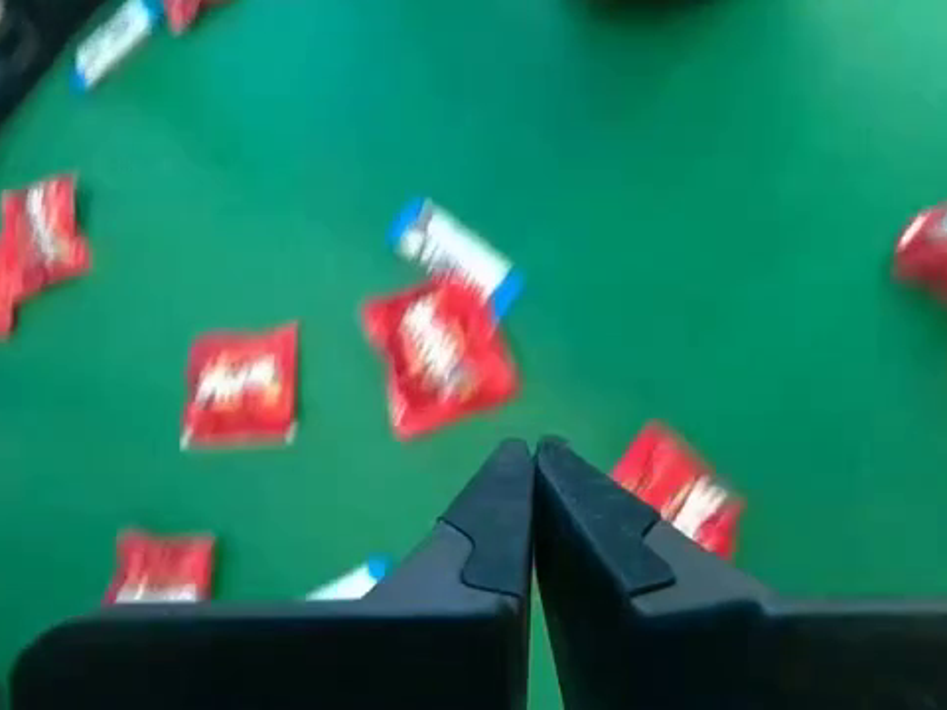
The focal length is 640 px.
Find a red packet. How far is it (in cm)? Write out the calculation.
Position in the image: (435, 336)
Edges: (389, 369), (497, 333)
Apparent size = √((497 − 389)² + (369 − 333)²) = 114 px
Physical size ≈ 6.7 cm
Depth = focal length × physical size ÷ apparent size = 640 × 6.7 ÷ 114 = 37.6 cm
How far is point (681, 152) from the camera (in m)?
0.35
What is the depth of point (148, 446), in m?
0.42
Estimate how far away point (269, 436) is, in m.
0.39
